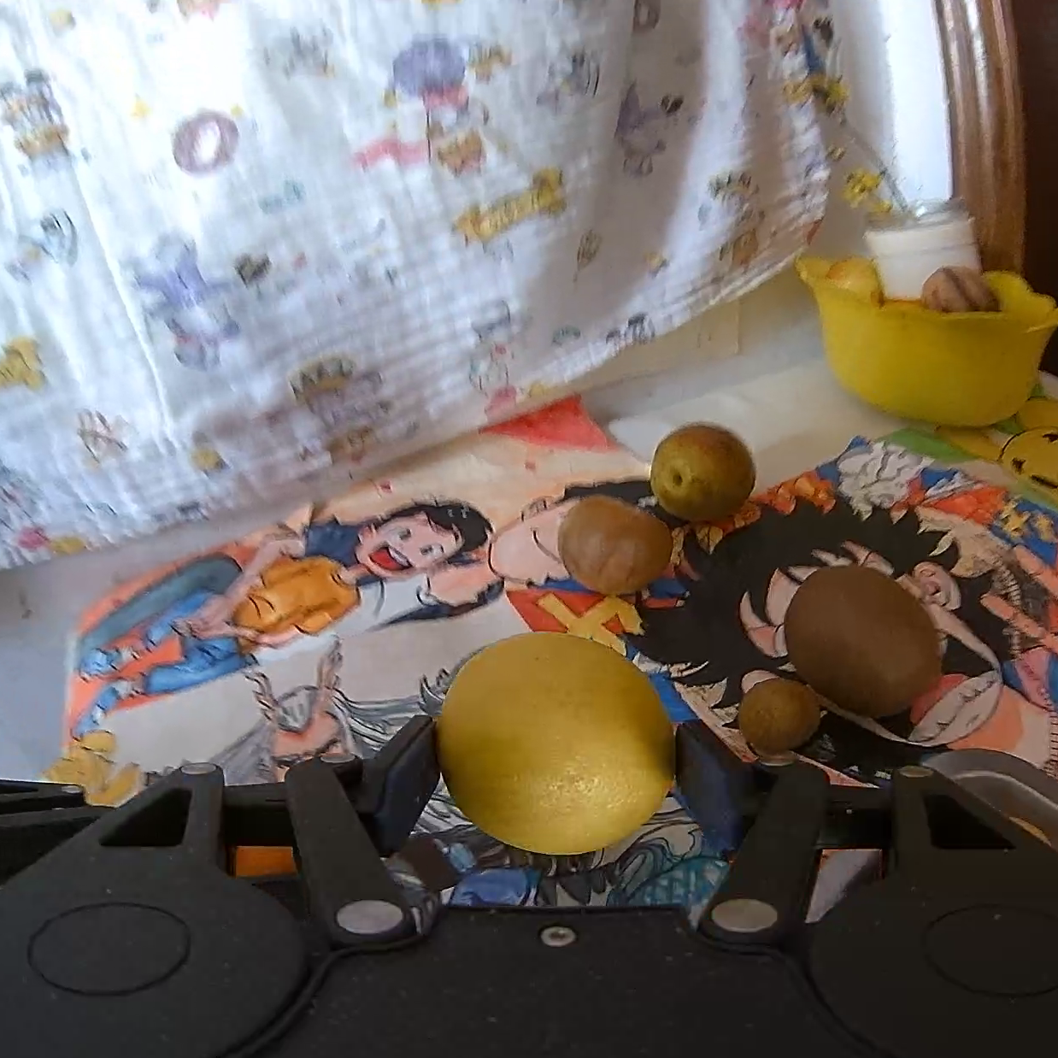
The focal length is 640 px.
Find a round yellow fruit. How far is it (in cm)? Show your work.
Pixel: (553, 731)
Edges: (437, 743), (673, 743)
Span in pixels = 673 - 437 = 236 px
Actual span ≈ 5.0 cm
Depth = focal length * actual span / span in pixels = 640 * 5.0 / 236 = 13.6 cm
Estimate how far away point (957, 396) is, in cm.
35.5
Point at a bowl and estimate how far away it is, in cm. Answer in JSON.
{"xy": [914, 361], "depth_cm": 35.1}
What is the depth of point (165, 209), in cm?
23.1
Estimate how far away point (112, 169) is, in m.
0.207
